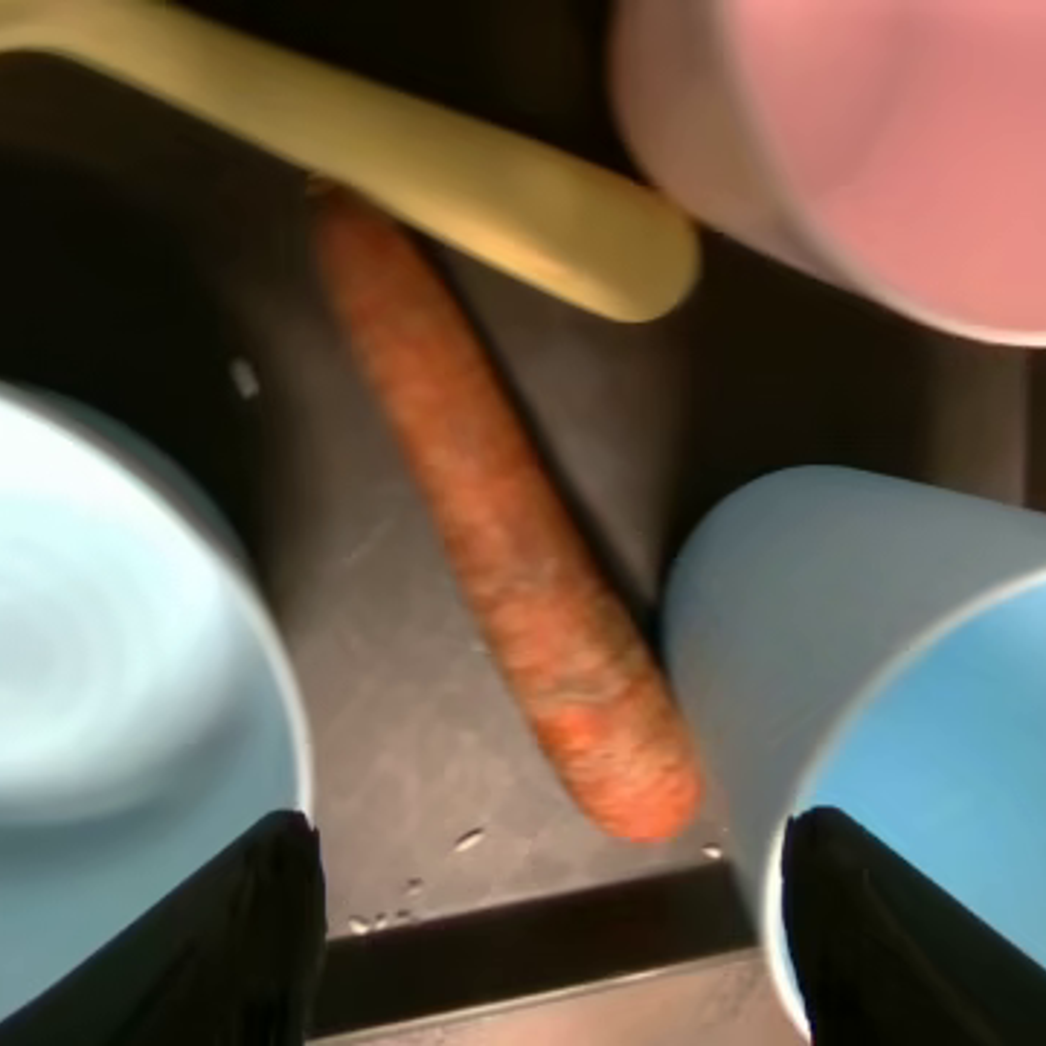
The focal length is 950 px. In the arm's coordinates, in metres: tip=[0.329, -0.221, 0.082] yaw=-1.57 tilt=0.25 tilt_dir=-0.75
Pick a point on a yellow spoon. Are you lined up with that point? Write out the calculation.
Yellow spoon: at (547, 216)
Going straight down, the gripper lands at: (469, 614)
Error right in the picture ≈ 0.014 m
Error up in the picture ≈ 0.065 m
Picture right, in the arm's axes = (cos(yaw), sin(yaw)) = (cos(-1.57), sin(-1.57)) = (0.001, -1.000)
Picture up, in the arm's axes = (-sin(yaw), cos(yaw)) = (1.000, 0.001)
Move = error right * picture right + error up * picture up = 0.014 * (0.001, -1.000) + 0.065 * (1.000, 0.001) = (0.065, -0.014) m
New position = tip + move = (0.329, -0.221) + (0.065, -0.014) = (0.394, -0.235) m
Length of the move = sqrt(0.065^2 + (-0.014)^2) = 0.066 m
Lined up (within 0.02 m)? 0.066 >= 0.02, so no
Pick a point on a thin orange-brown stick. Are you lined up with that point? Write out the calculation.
Thin orange-brown stick: at (568, 643)
Going straight down, the gripper lands at: (469, 614)
Error right in the picture ≈ 0.017 m
Error up in the picture ≈ -0.005 m
Picture right, in the arm's axes = (cos(yaw), sin(yaw)) = (cos(-1.57), sin(-1.57)) = (0.001, -1.000)
Picture up, in the arm's axes = (-sin(yaw), cos(yaw)) = (1.000, 0.001)
Move = error right * picture right + error up * picture up = 0.017 * (0.001, -1.000) + (-0.005) * (1.000, 0.001) = (-0.005, -0.017) m
New position = tip + move = (0.329, -0.221) + (-0.005, -0.017) = (0.324, -0.238) m
Length of the move = sqrt((-0.005)^2 + (-0.017)^2) = 0.018 m
Lined up (within 0.02 m)? 0.018 < 0.02, so yes
